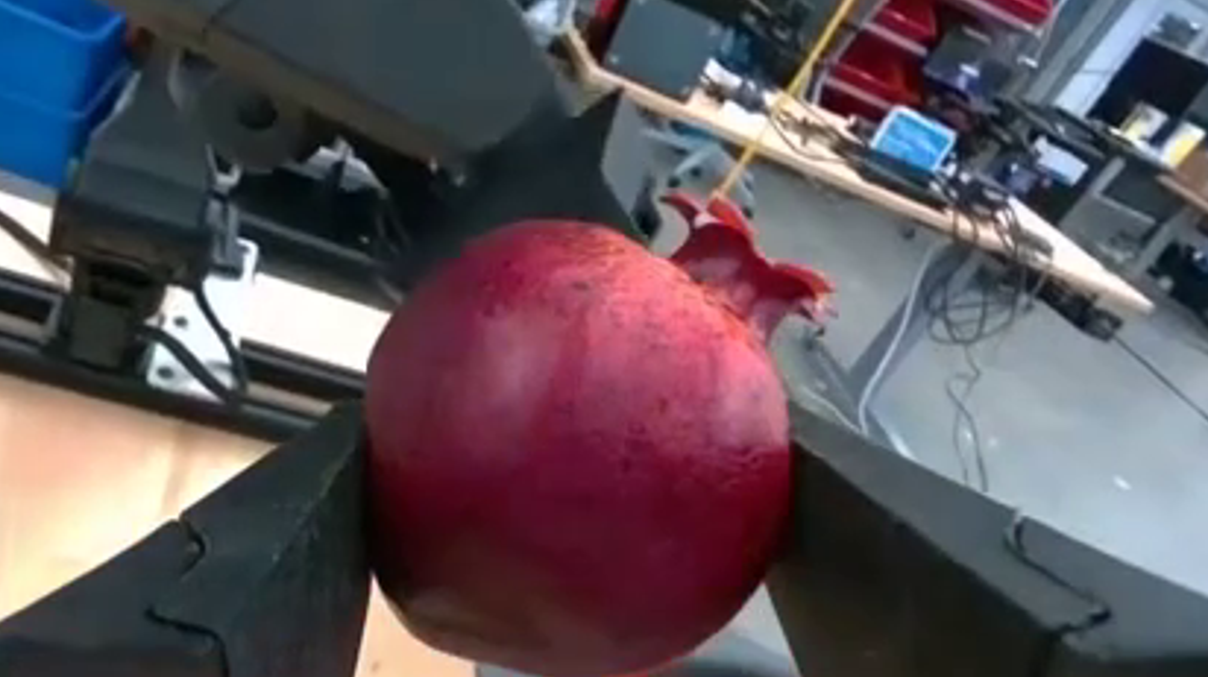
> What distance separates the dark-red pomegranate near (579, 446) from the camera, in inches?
3.3 inches.
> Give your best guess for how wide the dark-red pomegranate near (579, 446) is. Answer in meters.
0.042 meters.
